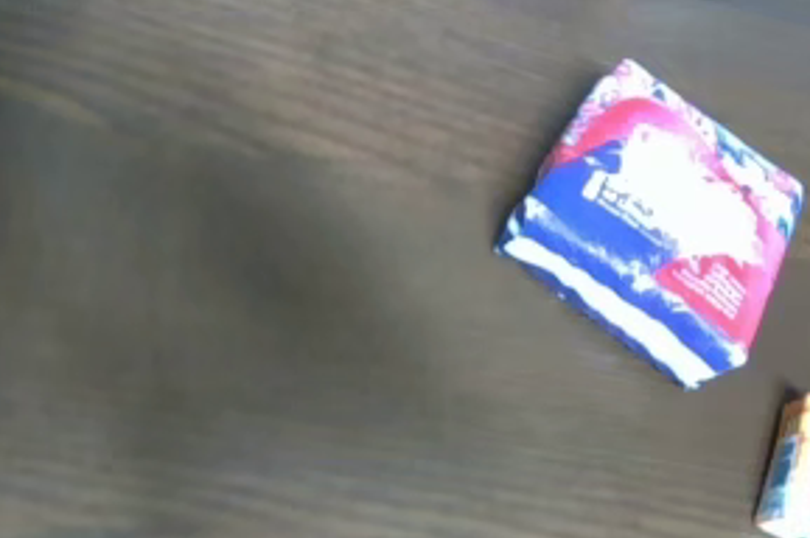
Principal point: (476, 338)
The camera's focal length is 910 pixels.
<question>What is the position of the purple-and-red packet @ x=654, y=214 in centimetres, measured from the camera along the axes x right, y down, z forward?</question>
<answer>(9.1, -6.3, 46.4)</answer>
